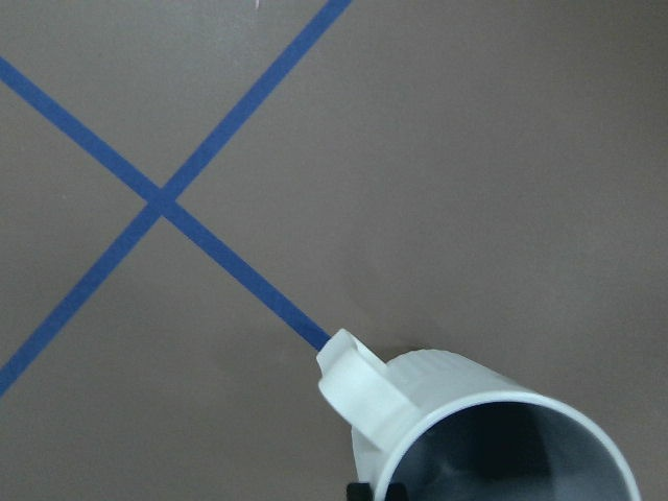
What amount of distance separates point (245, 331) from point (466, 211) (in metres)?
0.130

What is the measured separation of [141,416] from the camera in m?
0.247

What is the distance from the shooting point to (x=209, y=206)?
254 mm

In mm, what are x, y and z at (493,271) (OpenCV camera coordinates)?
(82, 12, 250)

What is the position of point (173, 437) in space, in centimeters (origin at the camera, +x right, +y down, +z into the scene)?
(-8.2, 9.6, 24.6)

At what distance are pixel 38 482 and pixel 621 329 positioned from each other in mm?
309

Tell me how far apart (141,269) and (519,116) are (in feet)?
0.704

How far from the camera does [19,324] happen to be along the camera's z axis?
0.820 ft

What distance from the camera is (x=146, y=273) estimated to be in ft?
0.825

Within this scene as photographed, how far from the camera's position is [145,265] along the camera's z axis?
0.252 m

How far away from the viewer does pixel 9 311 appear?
250 millimetres

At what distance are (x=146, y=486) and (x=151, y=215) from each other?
0.139m

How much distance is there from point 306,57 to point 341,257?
109 mm

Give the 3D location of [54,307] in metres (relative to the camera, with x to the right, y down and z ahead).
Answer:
(-0.146, 0.030, 0.251)

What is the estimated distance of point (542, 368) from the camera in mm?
247

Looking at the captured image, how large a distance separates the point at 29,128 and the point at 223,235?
0.119 m

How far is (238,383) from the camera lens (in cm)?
24.7

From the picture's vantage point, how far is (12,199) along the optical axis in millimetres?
254
